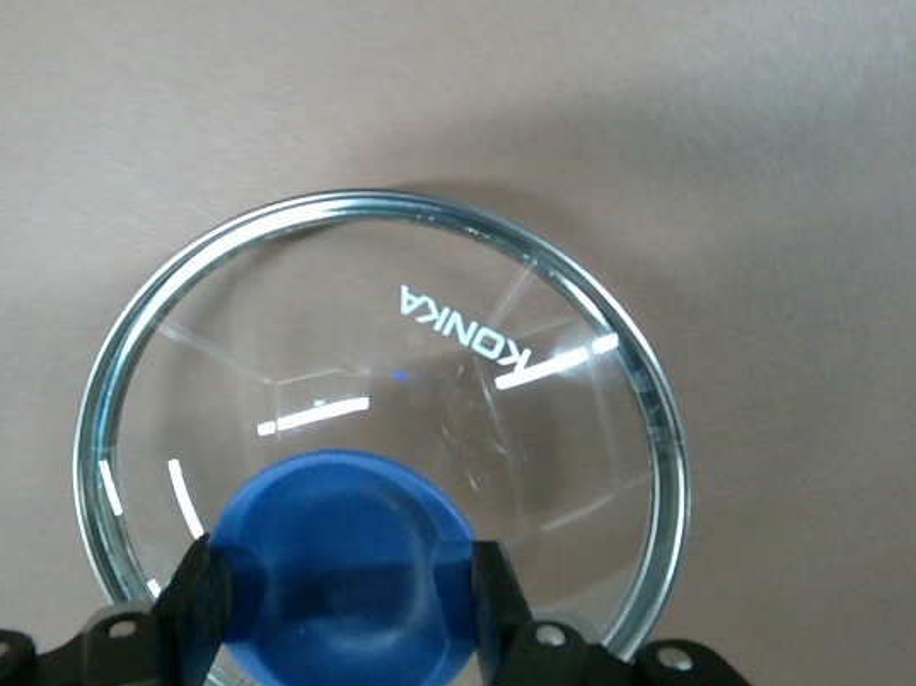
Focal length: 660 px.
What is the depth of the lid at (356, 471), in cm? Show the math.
Real size ≈ 16.8 cm
Edges: (105, 588), (642, 339)
Size in the image = √((642 - 105)² + (588 - 339)²) = 592 px
Distance = focal length · real size / size in the image = 660 · 16.8 / 592 = 18.7 cm
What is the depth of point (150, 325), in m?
0.185
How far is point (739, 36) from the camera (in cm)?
19.7
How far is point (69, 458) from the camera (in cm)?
23.6
